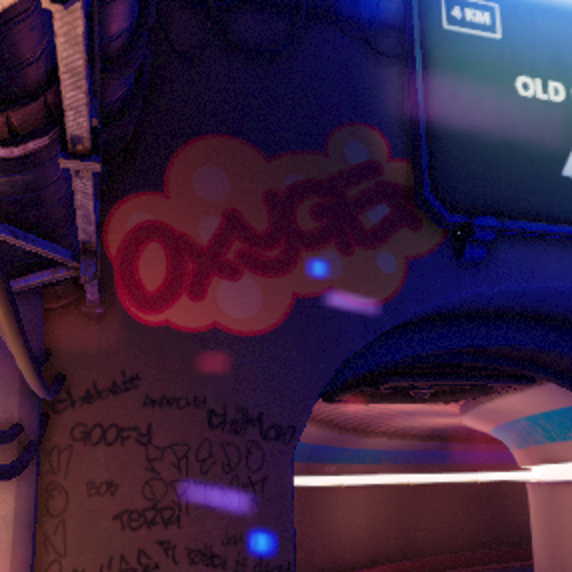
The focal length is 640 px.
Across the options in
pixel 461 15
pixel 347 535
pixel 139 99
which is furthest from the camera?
pixel 347 535

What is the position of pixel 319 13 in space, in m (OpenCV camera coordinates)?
(0.71, -5.63, 14.69)

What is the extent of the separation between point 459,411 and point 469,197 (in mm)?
22330

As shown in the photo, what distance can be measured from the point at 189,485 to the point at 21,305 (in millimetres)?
4137

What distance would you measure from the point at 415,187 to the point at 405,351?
4.21 meters

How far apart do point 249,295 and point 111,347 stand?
108 inches

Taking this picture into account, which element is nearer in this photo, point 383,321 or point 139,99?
point 139,99

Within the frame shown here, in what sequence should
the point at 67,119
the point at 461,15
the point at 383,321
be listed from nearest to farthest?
the point at 67,119 < the point at 383,321 < the point at 461,15

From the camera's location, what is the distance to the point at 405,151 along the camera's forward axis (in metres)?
14.3

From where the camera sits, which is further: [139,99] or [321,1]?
[321,1]

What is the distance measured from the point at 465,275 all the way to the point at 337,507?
35.1 meters

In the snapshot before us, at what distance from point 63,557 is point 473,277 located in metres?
9.72

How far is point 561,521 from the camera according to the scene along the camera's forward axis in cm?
2543

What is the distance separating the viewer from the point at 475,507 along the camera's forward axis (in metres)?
56.7

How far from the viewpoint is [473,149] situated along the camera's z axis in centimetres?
1397

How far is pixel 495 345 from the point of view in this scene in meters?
16.4

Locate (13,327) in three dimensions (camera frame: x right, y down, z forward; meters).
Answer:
(-2.31, 0.38, 5.46)

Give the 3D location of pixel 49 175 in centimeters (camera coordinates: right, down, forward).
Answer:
(-250, -111, 708)

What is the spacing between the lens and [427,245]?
13742 mm

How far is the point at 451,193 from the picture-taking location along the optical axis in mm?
13500

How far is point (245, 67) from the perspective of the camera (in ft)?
45.3

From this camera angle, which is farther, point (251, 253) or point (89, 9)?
point (251, 253)

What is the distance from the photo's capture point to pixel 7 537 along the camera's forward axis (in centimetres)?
840
